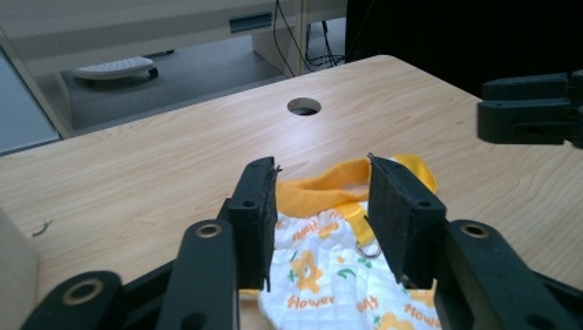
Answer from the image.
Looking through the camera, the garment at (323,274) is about 216 mm away.
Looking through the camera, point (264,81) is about 1602 mm away.
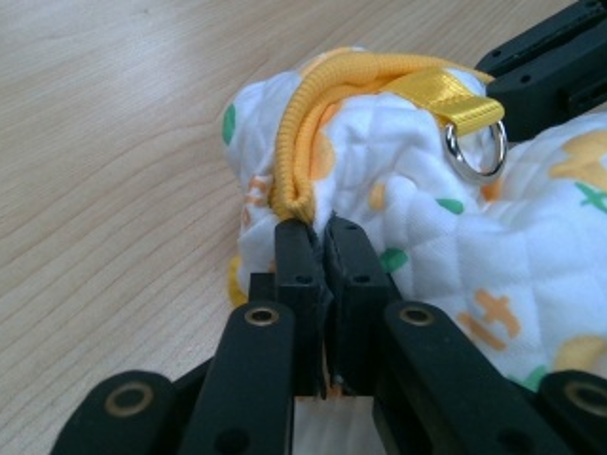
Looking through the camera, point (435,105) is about 95 mm away.
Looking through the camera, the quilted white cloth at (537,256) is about 79 mm away.
